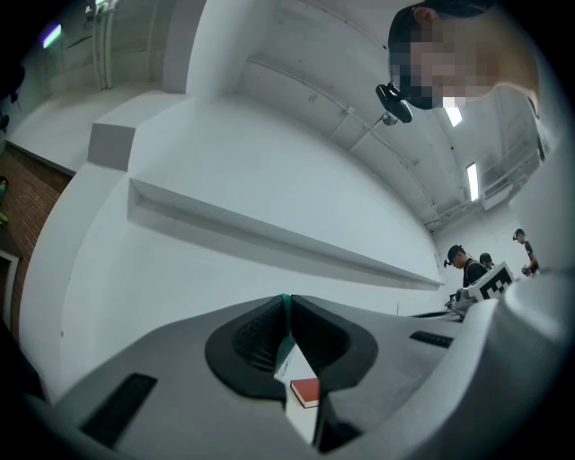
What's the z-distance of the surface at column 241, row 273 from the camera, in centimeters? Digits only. 63.2
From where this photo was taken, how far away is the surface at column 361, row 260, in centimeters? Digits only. 94.8
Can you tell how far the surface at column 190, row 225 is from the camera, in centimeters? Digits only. 60.9
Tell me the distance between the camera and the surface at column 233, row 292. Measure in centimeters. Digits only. 57.7
